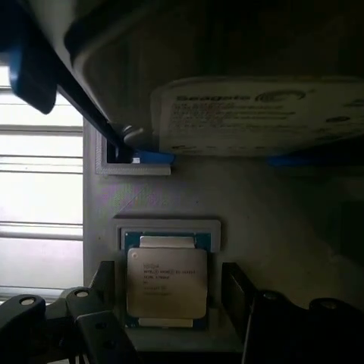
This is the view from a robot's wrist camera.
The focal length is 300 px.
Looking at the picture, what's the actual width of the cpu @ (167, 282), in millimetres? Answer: 42mm.
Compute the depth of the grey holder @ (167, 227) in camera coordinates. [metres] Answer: 0.159m.
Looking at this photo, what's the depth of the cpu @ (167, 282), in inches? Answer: 6.1in.
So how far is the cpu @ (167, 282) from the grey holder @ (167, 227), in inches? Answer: 1.1in.
